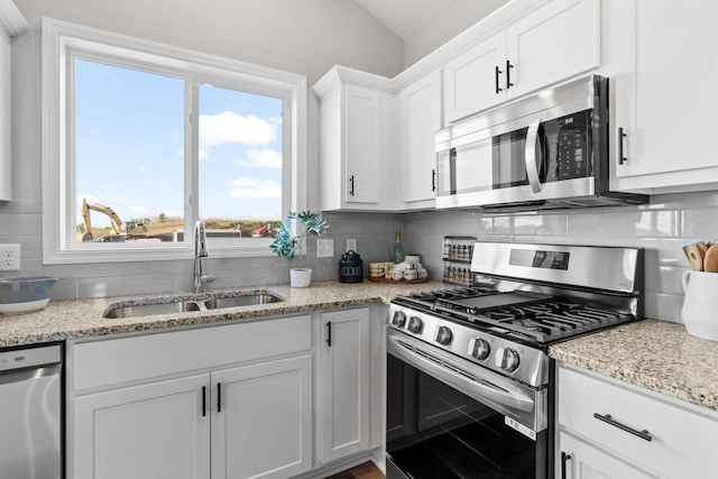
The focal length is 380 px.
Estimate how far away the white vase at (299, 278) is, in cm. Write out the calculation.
Edge pixels: (289, 278), (311, 278)
True size ≈ 12.8 cm
Apparent size = 311 - 289 = 22 px
Depth = focal length · true size / apparent size = 380 · 12.8 / 22 = 221.1 cm
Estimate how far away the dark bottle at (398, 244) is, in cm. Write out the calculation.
Edge pixels: (399, 229), (399, 263)
True size ≈ 24.0 cm
Apparent size = 263 - 229 = 34 px
Depth = focal length · true size / apparent size = 380 · 24.0 / 34 = 268.2 cm
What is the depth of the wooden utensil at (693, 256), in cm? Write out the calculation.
Edge pixels: (696, 242), (696, 271)
True size ≈ 9.3 cm
Apparent size = 271 - 242 = 29 px
Depth = focal length · true size / apparent size = 380 · 9.3 / 29 = 121.9 cm
